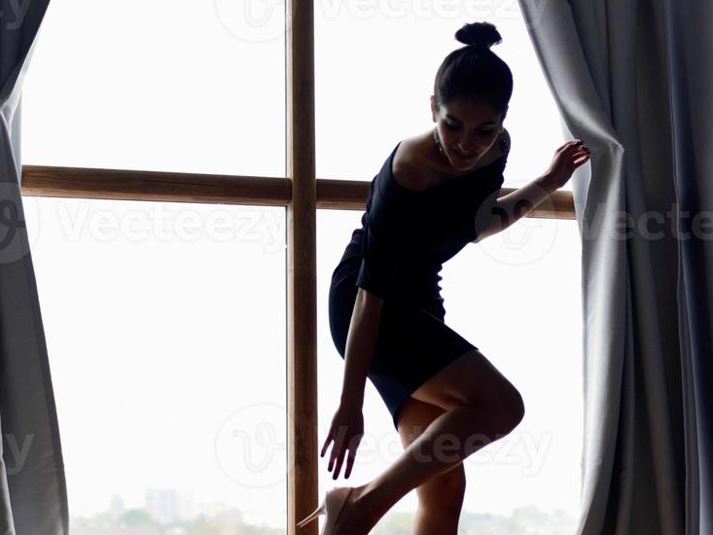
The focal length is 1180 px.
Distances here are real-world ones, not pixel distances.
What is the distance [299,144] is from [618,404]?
1081 mm

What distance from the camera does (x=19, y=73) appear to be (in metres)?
2.81

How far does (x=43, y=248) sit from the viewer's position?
2.97m

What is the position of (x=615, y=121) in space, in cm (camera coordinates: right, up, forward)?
(71, 40, 326)

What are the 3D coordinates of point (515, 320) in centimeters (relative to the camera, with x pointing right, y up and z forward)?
(44, -15, 330)

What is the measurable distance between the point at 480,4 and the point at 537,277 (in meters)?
0.81

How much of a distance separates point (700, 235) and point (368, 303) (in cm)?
127

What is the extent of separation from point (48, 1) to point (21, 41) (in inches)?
5.1

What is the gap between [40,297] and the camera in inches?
114

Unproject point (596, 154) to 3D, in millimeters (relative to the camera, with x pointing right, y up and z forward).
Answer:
(655, 310, 3230)

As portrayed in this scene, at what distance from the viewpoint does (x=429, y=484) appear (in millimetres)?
2443

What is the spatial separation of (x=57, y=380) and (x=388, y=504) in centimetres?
102

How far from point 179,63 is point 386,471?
1.35m

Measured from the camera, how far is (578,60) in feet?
10.6

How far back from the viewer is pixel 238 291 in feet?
10.2

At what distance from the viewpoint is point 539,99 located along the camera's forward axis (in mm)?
3458

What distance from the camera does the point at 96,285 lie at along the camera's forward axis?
299cm

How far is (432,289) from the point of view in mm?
2629
